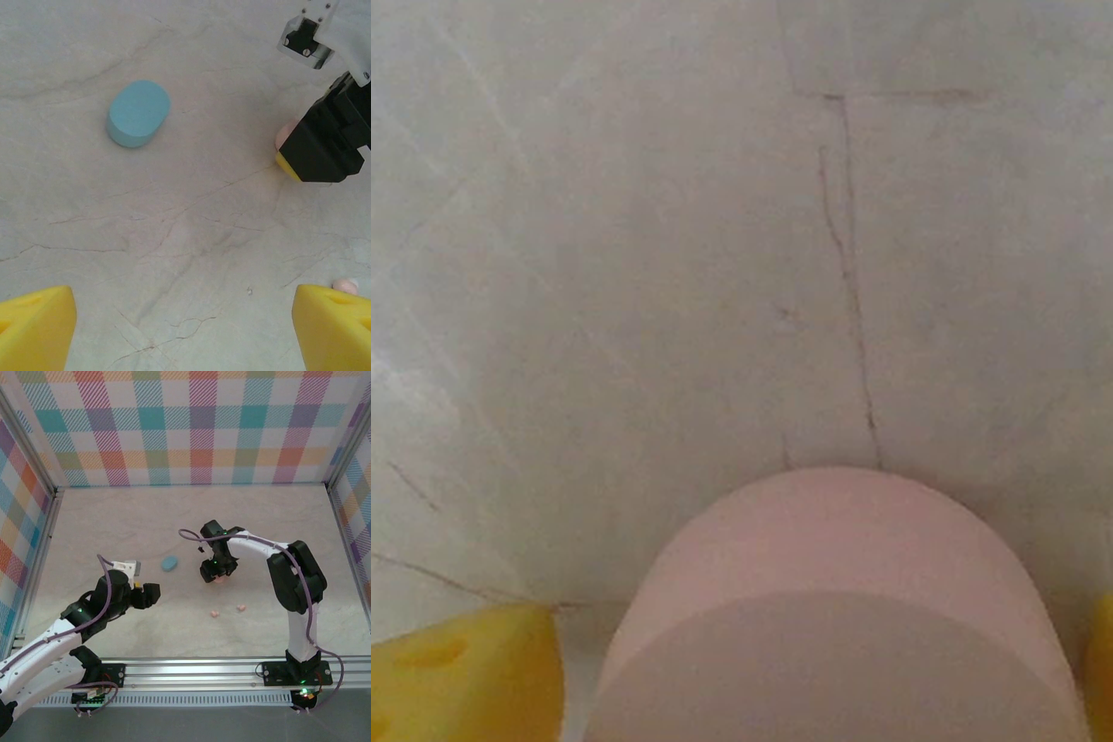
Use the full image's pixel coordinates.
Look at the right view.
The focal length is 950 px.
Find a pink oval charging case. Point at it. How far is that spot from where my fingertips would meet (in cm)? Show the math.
Where the fingertips would meet: pixel (818, 651), depth ≈ 9.3 cm
Pink oval charging case: pixel (839, 665), depth ≈ 6.5 cm
Forward = object depth - fingertip depth = 6.5 - 9.3 = -2.8 cm
Right of the fingertips ≈ 0.1 cm
Down from the fingertips ≈ -1.0 cm
Straight-line distance = sqrt(forward^2 + right^2 + down^2) = sqrt((-2.8)^2 + 0.1^2 + (-1.0)^2) = 3.0 cm
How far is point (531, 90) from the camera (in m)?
0.08
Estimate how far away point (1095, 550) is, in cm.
9.0
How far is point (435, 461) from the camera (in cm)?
9.3
